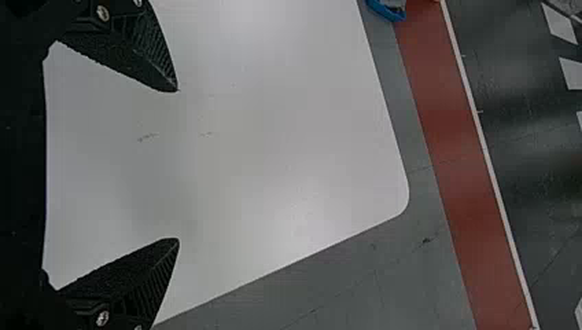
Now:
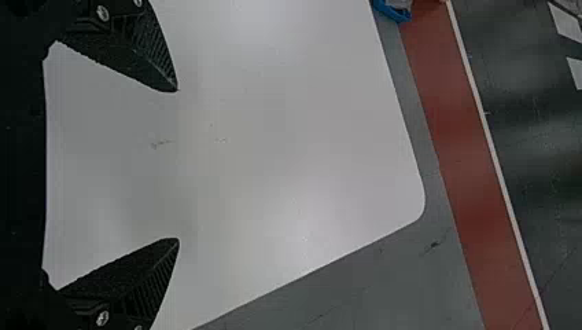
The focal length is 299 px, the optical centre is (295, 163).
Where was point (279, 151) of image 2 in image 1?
[265, 147]
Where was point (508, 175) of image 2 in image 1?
[500, 173]
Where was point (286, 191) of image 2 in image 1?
[271, 185]
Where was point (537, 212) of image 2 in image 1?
[528, 210]
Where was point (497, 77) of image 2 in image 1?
[490, 76]
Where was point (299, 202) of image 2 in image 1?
[285, 196]
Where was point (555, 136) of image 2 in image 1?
[546, 135]
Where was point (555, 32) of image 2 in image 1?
[547, 32]
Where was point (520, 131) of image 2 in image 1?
[513, 130]
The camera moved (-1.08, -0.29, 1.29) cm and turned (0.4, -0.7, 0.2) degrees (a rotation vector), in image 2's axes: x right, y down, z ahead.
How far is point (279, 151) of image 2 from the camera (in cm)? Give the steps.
Match in image 1: (265, 147)
Lens distortion: small
Corrected for the turn = (265, 147) rotated by (-0.4, 0.7, -0.2) degrees = (269, 149)
Shift in x = 269 - 279 = -10 px
Pixels from centre = 269 - 295 = -26 px
Depth = (focal length * move right - pixels from centre * move ahead) / shift = (299 * (-1.08) - (-26) * 1.29) / (-10) = (-322.92 - (-33.54)) / (-10) = -289.38 / (-10) = 28.9 cm
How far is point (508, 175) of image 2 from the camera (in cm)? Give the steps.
Match in image 1: (500, 173)
Lens distortion: small
Corrected for the turn = (500, 173) rotated by (-0.4, 0.7, -0.2) degrees = (506, 174)
Shift in x = 506 - 508 = -2 px, too small to triangulate
Estimated depth: about 256.3 cm
